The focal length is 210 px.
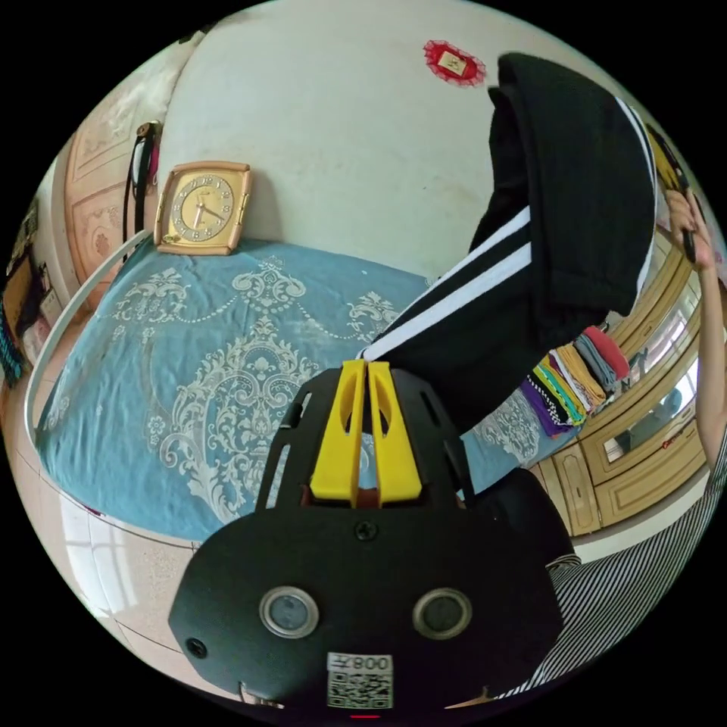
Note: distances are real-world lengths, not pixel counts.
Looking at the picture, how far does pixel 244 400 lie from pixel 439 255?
4.092ft

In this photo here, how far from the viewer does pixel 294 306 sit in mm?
680

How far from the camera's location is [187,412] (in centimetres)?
36.6

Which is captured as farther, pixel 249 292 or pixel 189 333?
pixel 249 292

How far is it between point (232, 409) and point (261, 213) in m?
0.89

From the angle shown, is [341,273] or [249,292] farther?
[341,273]

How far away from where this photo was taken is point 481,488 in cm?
53.5

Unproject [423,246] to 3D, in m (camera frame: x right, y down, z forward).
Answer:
(0.327, -0.697, 1.064)

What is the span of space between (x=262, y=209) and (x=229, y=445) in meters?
0.98

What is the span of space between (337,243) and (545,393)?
1258 millimetres

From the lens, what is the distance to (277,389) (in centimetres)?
49.2

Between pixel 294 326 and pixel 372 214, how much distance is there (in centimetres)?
71.7

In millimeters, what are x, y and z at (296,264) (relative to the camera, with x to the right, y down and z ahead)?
(-297, -450, 822)

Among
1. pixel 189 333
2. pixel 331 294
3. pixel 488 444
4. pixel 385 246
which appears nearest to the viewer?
pixel 189 333

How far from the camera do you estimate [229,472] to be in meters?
0.34

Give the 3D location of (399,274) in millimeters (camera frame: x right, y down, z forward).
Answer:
(186, -525, 1100)

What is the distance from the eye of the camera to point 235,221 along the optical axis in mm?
652

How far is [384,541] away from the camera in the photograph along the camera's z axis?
4.4 cm

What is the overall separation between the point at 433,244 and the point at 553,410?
1.07 metres

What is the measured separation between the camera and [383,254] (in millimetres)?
1062

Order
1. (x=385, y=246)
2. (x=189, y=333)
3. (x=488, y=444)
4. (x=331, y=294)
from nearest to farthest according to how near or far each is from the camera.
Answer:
(x=189, y=333) < (x=488, y=444) < (x=331, y=294) < (x=385, y=246)

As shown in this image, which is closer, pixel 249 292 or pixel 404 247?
pixel 249 292

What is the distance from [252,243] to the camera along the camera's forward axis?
0.82 meters
